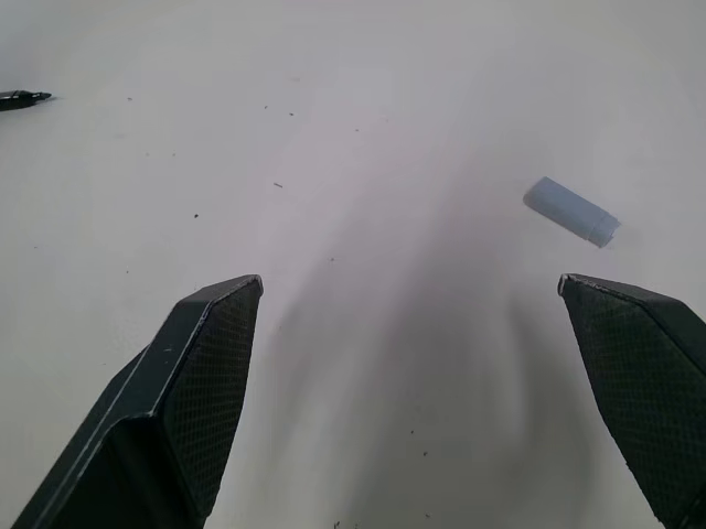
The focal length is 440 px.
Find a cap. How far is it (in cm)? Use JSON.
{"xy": [570, 211], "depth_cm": 15.0}
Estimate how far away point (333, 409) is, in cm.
12.9
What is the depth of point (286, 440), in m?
0.13
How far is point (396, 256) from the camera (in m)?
0.15
